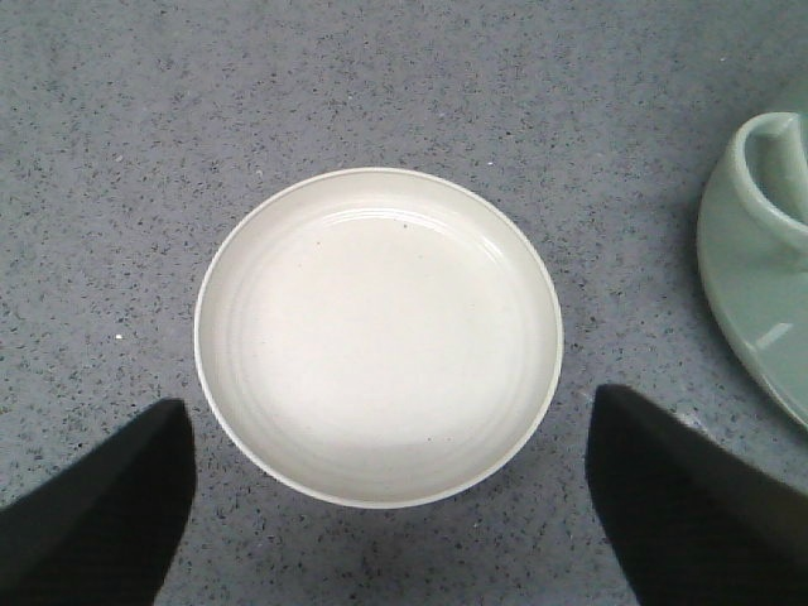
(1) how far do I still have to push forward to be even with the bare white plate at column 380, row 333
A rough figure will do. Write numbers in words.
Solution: twenty-one centimetres
